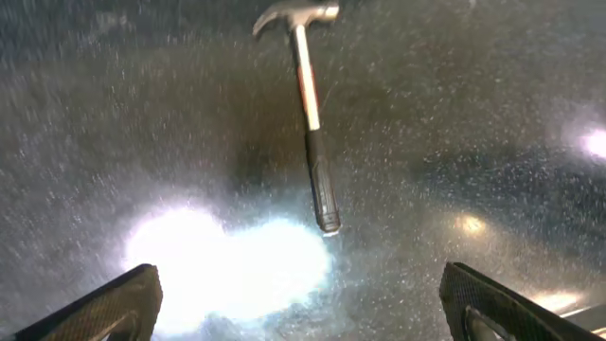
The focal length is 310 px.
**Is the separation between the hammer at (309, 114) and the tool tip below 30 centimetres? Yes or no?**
yes

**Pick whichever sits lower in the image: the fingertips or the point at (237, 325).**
the point at (237, 325)

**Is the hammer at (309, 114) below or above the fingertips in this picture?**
above

